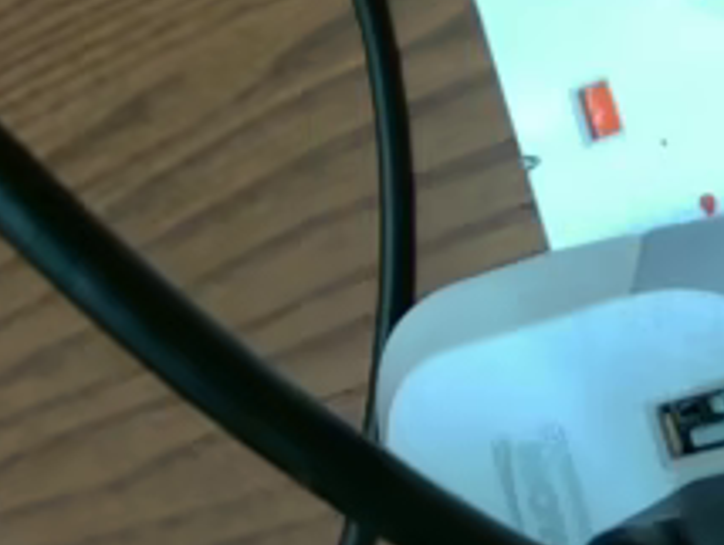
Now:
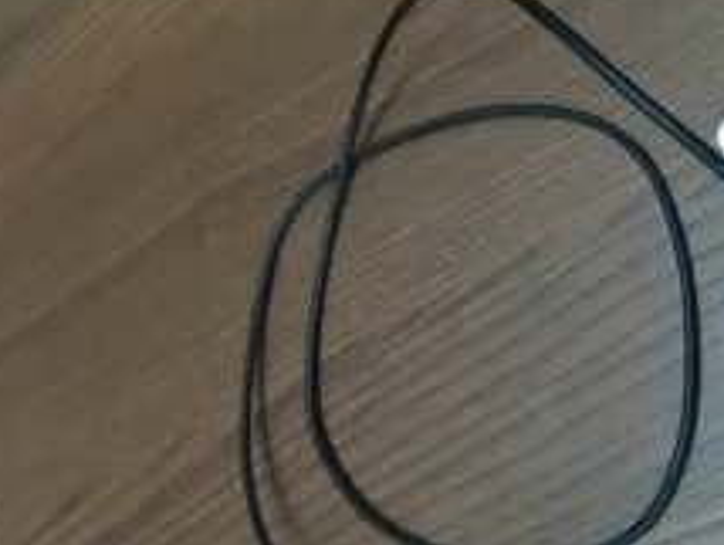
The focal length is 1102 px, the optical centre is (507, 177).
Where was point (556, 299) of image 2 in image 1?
[171, 209]
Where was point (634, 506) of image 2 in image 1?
out of view
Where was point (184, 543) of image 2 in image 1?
out of view
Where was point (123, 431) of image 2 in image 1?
out of view
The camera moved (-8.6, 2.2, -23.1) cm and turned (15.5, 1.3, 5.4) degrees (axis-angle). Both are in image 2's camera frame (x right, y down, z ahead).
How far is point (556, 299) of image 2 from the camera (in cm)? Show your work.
In image 1: (171, 209)
Lens distortion: small
Corrected for the turn = (171, 209) rotated by (-15.5, -1.3, -5.4) degrees = (145, 554)
Parallax in x = 145 - 556 = -411 px
Pixels from centre = 145 - 507 = -362 px
Depth = (focal length * move right - pixels from centre * move ahead) / parallax = (1102 * (-8.6) - (-362) * (-23.1)) / (-411) = (-9477.2 - 8362.2) / (-411) = -17839.4 / (-411) = 43.4 cm
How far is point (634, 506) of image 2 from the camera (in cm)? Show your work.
In image 1: out of view, so can't triangulate
Depth by eye ≈ 40.4 cm
